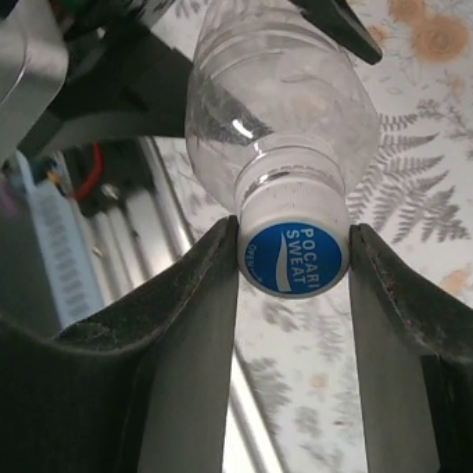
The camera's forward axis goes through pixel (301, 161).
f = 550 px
Assuming the axes x right, y down, z forward, what is the location of the bottle in cm relative to the camera?
-0.6, -1.5, 16.6
